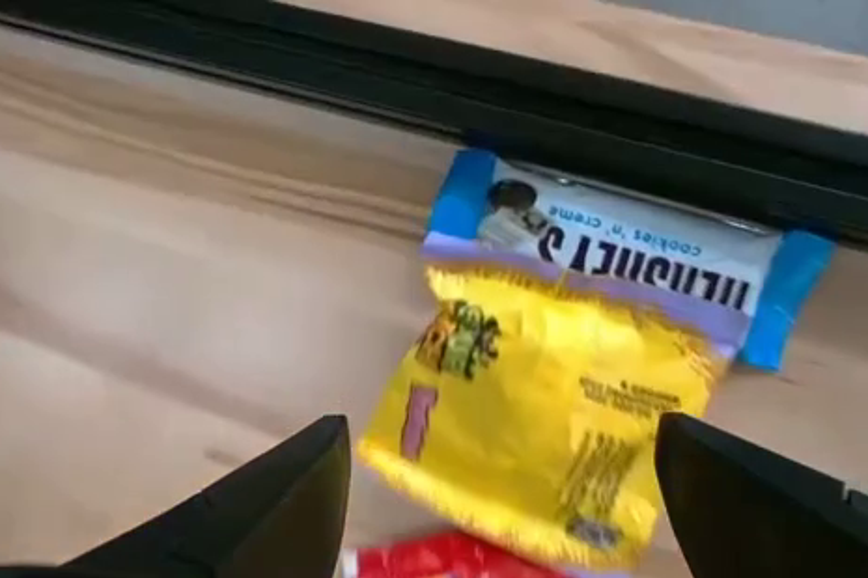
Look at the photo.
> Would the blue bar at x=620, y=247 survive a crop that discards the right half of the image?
no
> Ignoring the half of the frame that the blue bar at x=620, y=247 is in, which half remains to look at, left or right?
left
